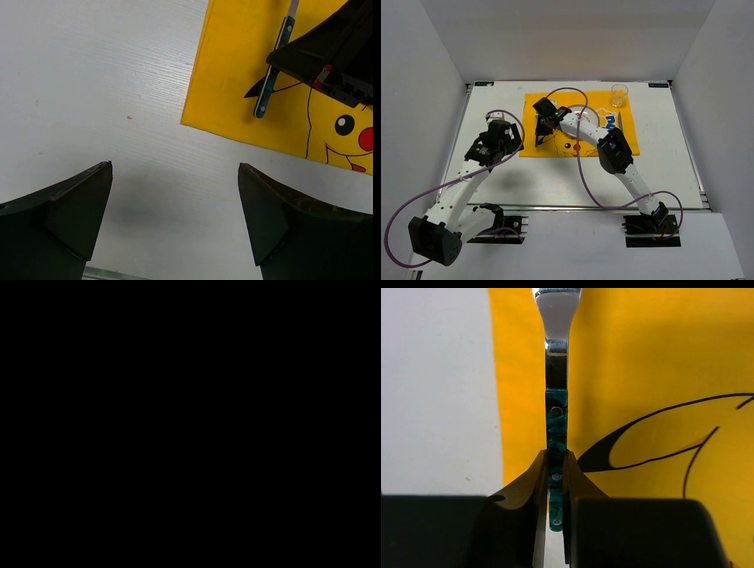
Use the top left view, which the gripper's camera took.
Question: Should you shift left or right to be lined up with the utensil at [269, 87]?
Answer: right

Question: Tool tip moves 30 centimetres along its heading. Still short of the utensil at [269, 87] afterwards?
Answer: no

